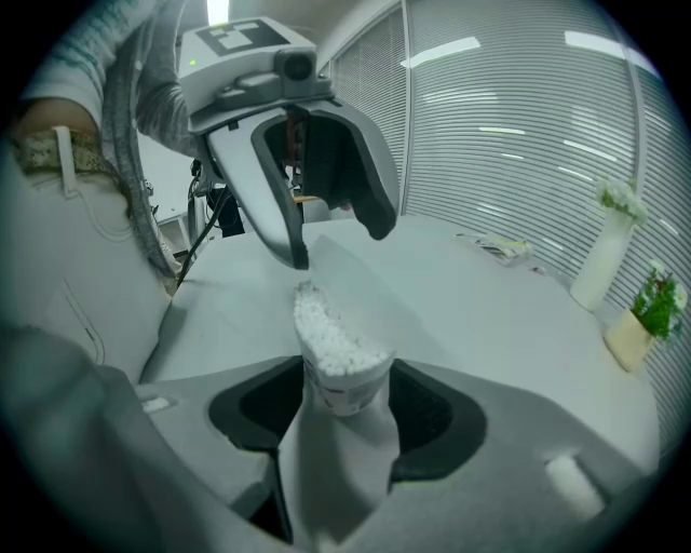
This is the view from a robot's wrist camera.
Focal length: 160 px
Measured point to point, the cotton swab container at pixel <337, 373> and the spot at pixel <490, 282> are 32.7 cm apart.
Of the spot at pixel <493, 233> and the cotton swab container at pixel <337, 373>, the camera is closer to the cotton swab container at pixel <337, 373>.
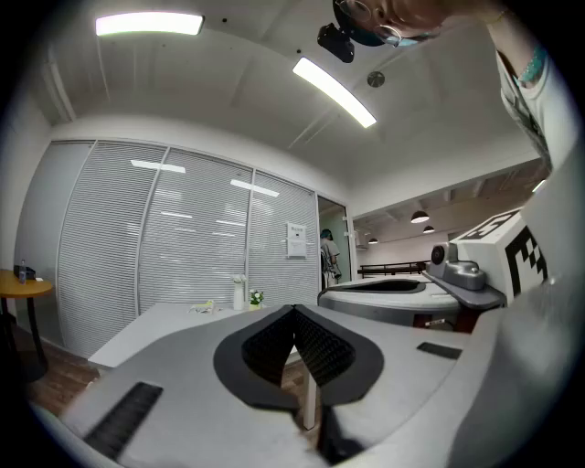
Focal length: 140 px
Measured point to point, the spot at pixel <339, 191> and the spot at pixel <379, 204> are 90.2 cm apart.
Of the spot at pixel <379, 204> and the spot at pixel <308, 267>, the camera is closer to the spot at pixel <308, 267>.
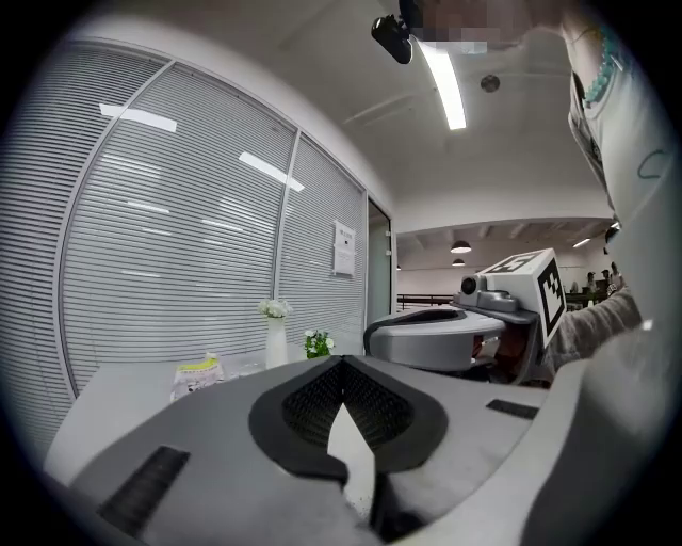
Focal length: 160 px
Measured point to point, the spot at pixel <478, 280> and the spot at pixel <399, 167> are 366.2 cm apart.
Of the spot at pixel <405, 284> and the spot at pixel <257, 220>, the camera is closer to the spot at pixel <257, 220>.
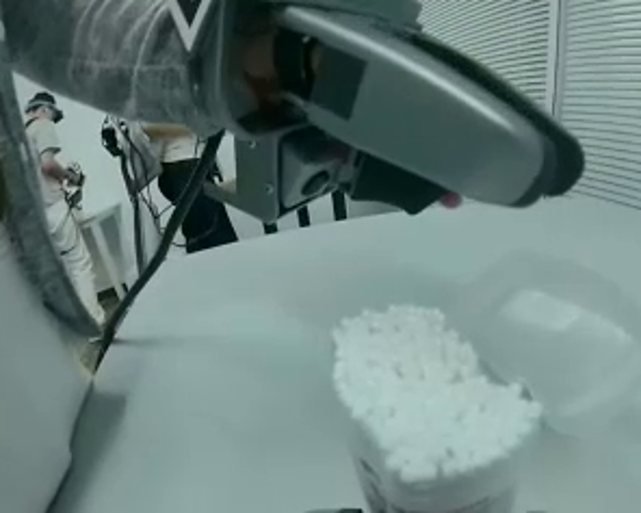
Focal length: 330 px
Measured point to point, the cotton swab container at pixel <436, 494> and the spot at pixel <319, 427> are 11.4 cm apart.
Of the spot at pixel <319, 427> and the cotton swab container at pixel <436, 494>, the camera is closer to the cotton swab container at pixel <436, 494>.
